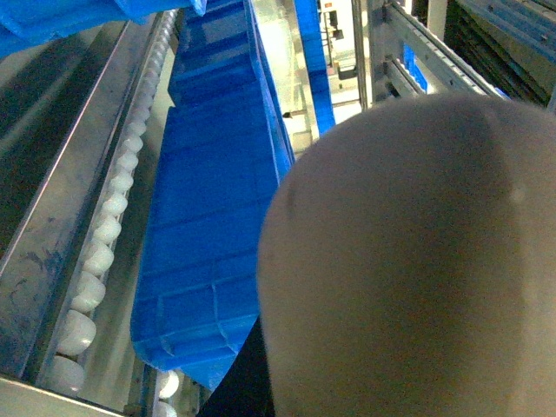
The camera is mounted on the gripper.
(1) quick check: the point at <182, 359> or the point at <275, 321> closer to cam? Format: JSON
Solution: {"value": "point at <275, 321>"}
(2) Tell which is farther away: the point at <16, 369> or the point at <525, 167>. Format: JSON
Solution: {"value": "point at <16, 369>"}
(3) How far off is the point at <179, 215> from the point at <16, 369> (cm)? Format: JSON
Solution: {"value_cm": 22.4}
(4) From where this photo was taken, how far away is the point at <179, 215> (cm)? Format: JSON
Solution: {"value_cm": 41.7}
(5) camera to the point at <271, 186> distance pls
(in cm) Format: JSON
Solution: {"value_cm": 40.4}
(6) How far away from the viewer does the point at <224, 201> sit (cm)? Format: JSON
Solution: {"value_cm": 41.3}
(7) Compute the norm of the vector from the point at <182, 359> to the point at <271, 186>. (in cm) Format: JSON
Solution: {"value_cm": 20.2}
